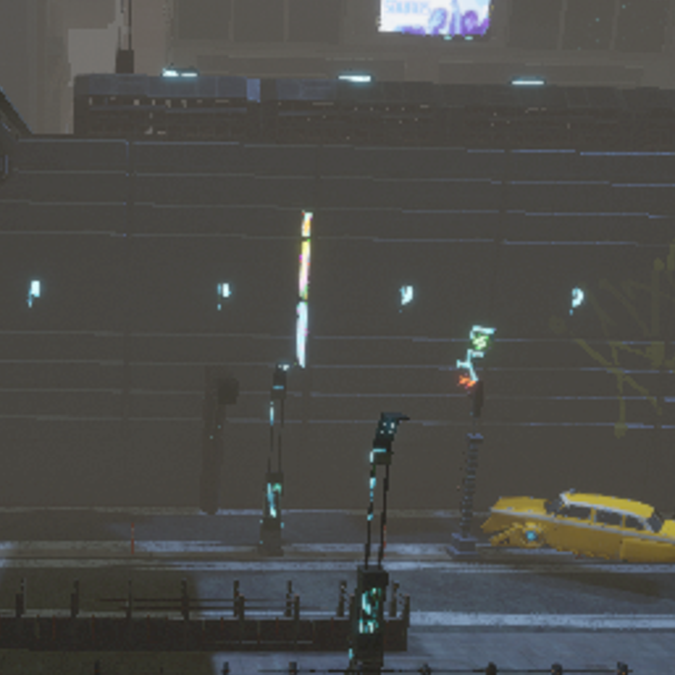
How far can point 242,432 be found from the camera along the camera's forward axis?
27992 mm

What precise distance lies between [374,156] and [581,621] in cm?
1500

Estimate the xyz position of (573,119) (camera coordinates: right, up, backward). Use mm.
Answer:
(7087, 6795, -30355)

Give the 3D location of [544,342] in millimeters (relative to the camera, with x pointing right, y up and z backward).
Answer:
(6457, -351, -30293)

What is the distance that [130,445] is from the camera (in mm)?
27269

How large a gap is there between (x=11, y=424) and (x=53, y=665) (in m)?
11.9

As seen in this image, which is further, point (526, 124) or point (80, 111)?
point (526, 124)

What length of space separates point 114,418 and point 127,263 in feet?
16.8

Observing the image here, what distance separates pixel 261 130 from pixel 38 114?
1921 cm

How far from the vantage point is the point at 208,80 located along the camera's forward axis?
27.7 meters

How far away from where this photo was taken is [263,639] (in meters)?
17.8

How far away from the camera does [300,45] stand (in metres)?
42.2

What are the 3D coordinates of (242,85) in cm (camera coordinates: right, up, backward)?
(-328, 799, -2791)

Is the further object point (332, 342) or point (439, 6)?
point (439, 6)

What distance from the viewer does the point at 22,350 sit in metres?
25.9

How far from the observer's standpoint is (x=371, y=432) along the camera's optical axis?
2912 cm

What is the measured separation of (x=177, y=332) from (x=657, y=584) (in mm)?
15611

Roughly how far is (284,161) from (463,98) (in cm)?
624

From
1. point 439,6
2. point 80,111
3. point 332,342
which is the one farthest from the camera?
point 439,6

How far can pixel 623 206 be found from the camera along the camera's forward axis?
30.5 m

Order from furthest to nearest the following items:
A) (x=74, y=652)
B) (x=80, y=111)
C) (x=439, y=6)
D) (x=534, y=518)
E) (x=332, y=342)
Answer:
(x=439, y=6) > (x=332, y=342) > (x=80, y=111) > (x=534, y=518) > (x=74, y=652)

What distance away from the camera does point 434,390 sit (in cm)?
2955

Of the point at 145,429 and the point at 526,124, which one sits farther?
the point at 526,124
